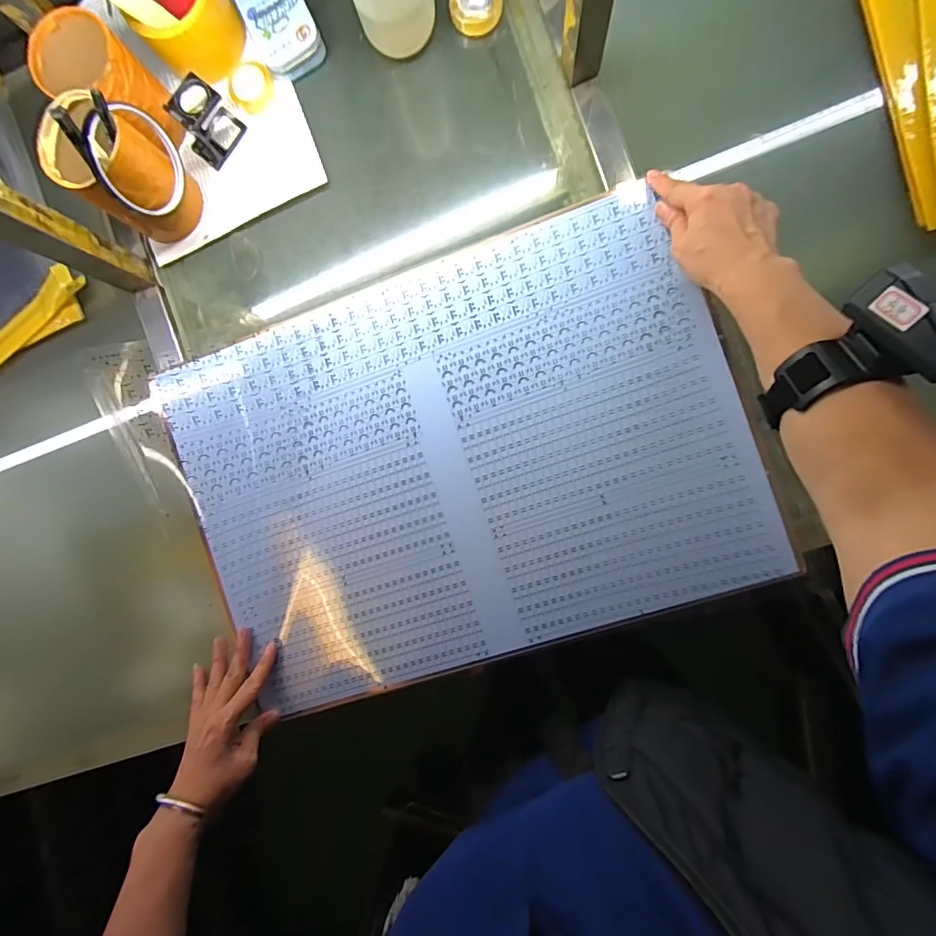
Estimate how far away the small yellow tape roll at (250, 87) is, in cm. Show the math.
Endpoints: (251, 61), (251, 114)
Physical span ~ 5.6 cm
Span in pixels = 114 - 61 = 53 px
Focal length ~ 440 px
Depth = focal length * physical span / span in pixels = 440 * 5.6 / 53 = 46.5 cm
